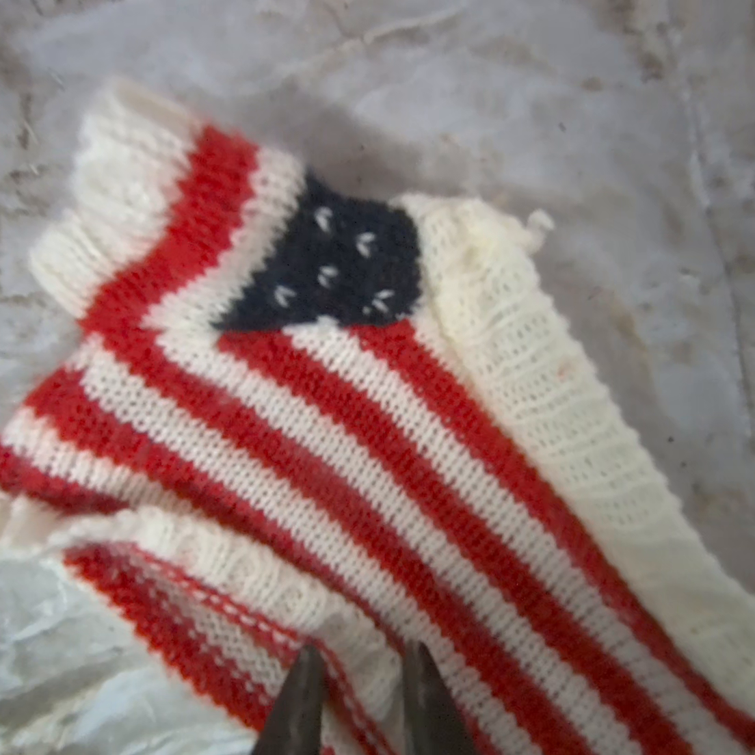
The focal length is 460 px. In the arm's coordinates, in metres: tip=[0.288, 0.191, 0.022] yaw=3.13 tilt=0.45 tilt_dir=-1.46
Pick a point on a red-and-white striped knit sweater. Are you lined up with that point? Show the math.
Red-and-white striped knit sweater: at (325, 446)
Spot straight below the gripper: (357, 669)
Gap right in the image ≈ -0.006 m
Gap up in the image ≈ 0.043 m
Image right, in the arm's axes = (cos(yaw), sin(yaw)) = (cos(3.13), sin(3.13)) = (-1.000, 0.012)
Image up, in the arm's axes = (-sin(yaw), cos(yaw)) = (-0.012, -1.000)
Move = gap right * image right + gap up * image up = -0.006 * (-1.000, 0.012) + 0.043 * (-0.012, -1.000) = (0.005, -0.043) m
Target = tip + move = (0.288, 0.191) + (0.005, -0.043) = (0.293, 0.148) m
Length of the move = sqrt(0.005^2 + (-0.043)^2) = 0.043 m
Lined up (within 0.02 m)? 0.043 >= 0.02, so no
